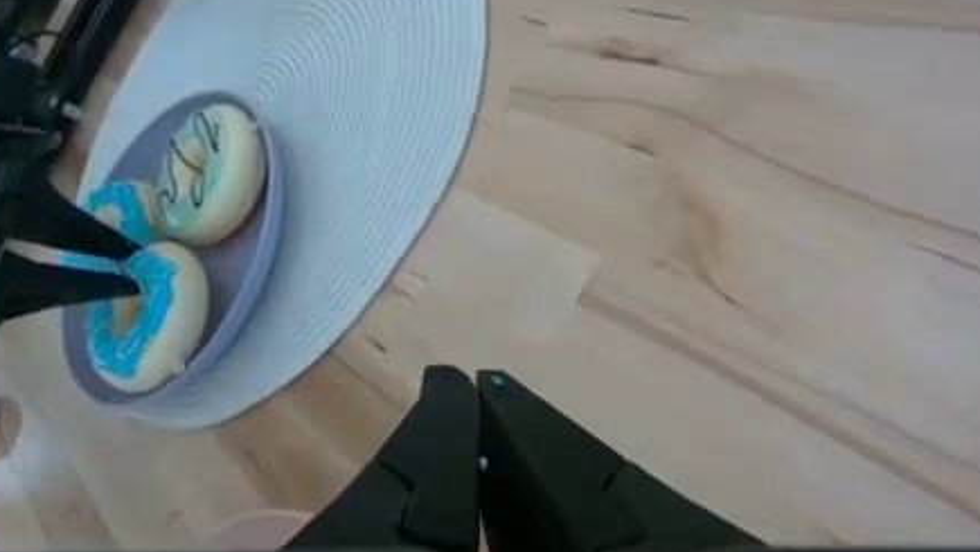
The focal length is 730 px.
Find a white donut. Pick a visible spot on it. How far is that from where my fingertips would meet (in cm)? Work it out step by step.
Where the fingertips would meet: at (474, 396), depth ≈ 10.9 cm
White donut: at (212, 172), depth ≈ 40.2 cm
Ahead = object depth - fingertip depth = 40.2 - 10.9 = 29.3 cm
Right of the fingertips ≈ -11.5 cm
Down from the fingertips ≈ -7.3 cm
Distance = sqrt(ahead^2 + right^2 + down^2) = sqrt(29.3^2 + (-11.5)^2 + (-7.3)^2) = 32.3 cm
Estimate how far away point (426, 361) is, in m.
0.317
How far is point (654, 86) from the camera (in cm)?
29.2
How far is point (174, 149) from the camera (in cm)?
43.6
